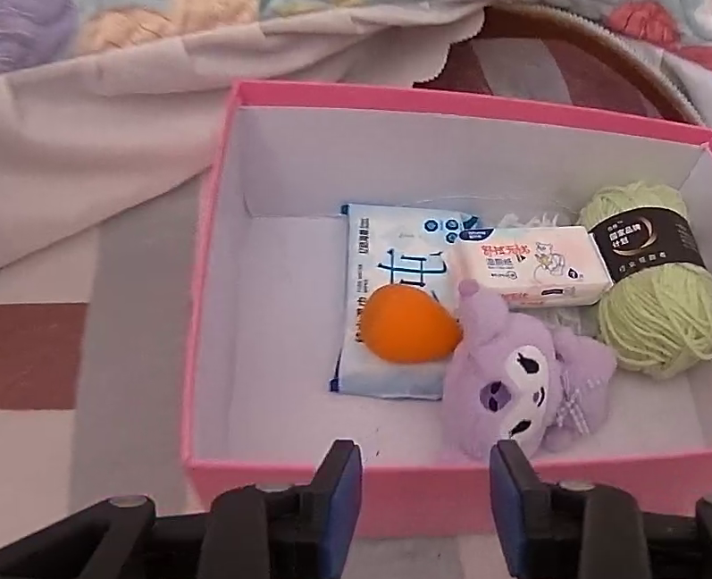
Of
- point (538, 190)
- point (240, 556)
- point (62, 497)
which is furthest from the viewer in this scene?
point (538, 190)

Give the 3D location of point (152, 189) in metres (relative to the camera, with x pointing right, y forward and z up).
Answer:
(-0.127, 0.398, 0.062)

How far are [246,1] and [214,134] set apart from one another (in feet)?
0.279

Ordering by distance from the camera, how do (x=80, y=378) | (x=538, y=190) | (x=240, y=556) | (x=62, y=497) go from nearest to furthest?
1. (x=240, y=556)
2. (x=62, y=497)
3. (x=80, y=378)
4. (x=538, y=190)

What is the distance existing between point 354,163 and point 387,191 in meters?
0.032

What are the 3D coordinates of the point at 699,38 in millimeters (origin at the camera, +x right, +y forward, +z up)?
(194, 327, 146)

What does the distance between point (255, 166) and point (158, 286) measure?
91 millimetres

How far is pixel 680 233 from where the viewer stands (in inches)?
13.77

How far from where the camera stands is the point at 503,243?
357mm

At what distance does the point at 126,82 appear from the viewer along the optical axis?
352 millimetres

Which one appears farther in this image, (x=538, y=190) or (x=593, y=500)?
(x=538, y=190)

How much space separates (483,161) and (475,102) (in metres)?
0.042

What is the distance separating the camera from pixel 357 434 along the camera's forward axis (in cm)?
34.3

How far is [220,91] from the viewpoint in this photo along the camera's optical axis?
0.388 meters

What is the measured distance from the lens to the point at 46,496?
1.011 ft

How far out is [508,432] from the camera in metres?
0.316

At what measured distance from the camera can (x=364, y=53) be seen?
40.7cm

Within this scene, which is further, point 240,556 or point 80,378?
point 80,378

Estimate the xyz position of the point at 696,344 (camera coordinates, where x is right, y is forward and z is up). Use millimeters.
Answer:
(182, 324, -29)

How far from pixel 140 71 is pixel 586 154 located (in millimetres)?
262

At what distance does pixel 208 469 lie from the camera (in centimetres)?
21.9

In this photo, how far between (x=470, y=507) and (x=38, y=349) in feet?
0.833

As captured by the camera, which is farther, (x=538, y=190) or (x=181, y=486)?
(x=538, y=190)
